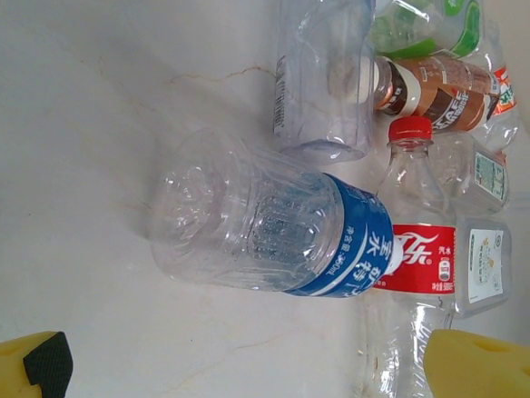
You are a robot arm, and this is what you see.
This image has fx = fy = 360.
What is the distance that the fingertips are from the red label near x=426, y=271? ~185 mm
Looking at the gripper, is the blue label near x=359, y=262 off to its left or its right? Right
Robot self-check: advance 100 mm in gripper direction; still short of the blue label near x=359, y=262? No
Horizontal alignment with the bottle near x=470, y=173 requires moving which way, left or right? Right
I want to know how far the bottle near x=470, y=173 is from the camera. ~279 mm
